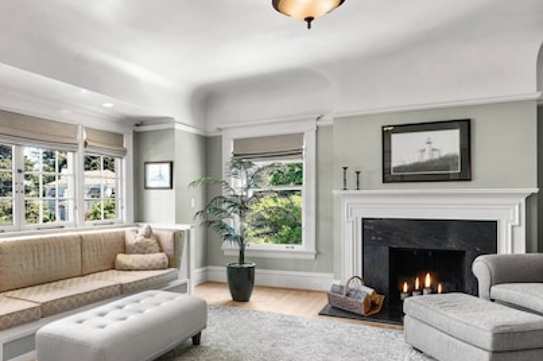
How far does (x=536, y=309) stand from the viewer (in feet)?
11.1

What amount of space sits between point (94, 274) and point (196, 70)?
2624 mm

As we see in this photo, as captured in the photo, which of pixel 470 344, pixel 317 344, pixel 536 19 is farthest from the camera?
pixel 536 19

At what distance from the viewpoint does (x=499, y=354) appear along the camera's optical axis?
2.72 m

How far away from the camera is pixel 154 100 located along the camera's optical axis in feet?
16.1

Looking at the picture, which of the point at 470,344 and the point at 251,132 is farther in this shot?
the point at 251,132

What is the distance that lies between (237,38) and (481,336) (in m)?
3.17

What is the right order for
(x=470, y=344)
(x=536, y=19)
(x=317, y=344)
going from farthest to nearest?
(x=536, y=19), (x=317, y=344), (x=470, y=344)

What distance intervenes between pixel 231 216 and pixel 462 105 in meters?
2.90

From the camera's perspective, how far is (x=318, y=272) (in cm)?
547

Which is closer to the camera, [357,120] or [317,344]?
[317,344]

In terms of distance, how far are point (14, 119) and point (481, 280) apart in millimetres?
4617

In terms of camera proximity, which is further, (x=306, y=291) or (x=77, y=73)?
(x=306, y=291)

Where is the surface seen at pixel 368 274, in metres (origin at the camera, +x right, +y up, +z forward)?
(1.09, -1.10, 4.97)

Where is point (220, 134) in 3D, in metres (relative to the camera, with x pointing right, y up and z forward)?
(-0.78, 0.67, 6.00)

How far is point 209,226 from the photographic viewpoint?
598cm

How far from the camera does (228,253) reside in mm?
5870

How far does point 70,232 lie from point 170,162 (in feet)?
5.36

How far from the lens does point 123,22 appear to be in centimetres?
345

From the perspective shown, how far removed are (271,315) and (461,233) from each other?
2.21 m

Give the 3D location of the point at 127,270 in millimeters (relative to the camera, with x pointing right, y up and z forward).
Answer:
(-1575, -977, 4250)

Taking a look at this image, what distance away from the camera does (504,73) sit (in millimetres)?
4623

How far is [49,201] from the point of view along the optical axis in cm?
416
